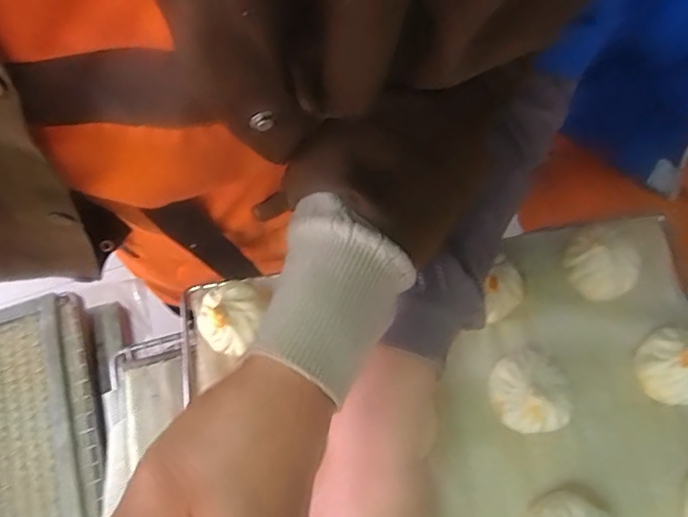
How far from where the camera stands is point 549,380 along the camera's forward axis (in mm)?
366

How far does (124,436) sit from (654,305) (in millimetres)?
417

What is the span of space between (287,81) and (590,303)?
30.7 cm

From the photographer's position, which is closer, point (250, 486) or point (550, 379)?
point (250, 486)

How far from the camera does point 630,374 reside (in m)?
0.391

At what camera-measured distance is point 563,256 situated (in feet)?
1.379

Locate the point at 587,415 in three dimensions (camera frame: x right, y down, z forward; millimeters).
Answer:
(171, 111, 385)

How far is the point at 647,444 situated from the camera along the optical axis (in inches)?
14.70

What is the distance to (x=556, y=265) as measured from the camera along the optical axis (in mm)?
426

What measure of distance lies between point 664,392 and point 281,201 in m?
0.301

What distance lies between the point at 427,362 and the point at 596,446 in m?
0.162

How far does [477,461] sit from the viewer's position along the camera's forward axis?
38.3cm

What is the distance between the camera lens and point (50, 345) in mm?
470

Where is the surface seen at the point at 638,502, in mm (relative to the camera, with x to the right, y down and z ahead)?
(195, 162, 360)

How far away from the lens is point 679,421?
37.6cm

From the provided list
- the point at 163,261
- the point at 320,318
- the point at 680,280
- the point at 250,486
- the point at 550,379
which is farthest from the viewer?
the point at 163,261

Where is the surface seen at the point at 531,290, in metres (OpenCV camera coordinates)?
(0.144, 0.025, 0.422)

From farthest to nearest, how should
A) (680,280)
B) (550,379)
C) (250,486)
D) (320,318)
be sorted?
(680,280) → (550,379) → (320,318) → (250,486)

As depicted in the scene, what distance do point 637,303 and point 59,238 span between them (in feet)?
1.319

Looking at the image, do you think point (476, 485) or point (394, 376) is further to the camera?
point (476, 485)

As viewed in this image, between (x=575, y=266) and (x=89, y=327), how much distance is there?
422 mm

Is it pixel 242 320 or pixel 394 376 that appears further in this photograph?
pixel 242 320

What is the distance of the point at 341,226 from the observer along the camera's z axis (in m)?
0.222
